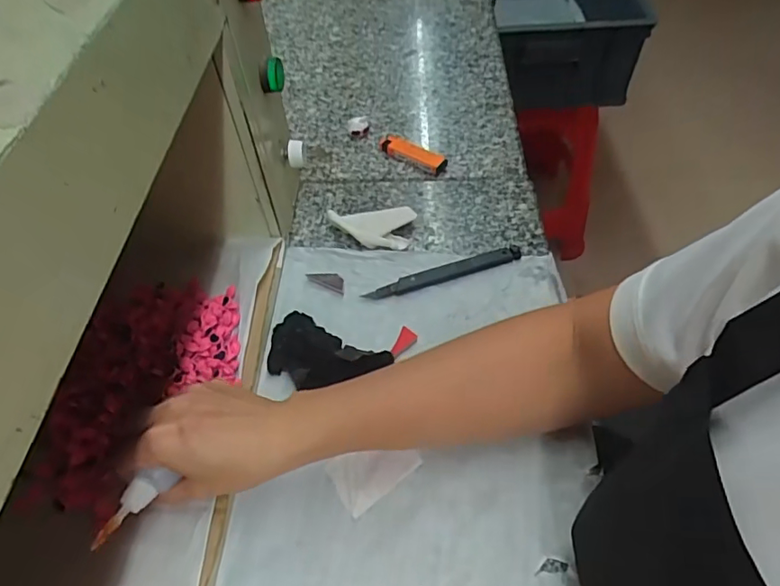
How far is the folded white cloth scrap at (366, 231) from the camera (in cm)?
52.4
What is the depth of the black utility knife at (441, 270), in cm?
48.8
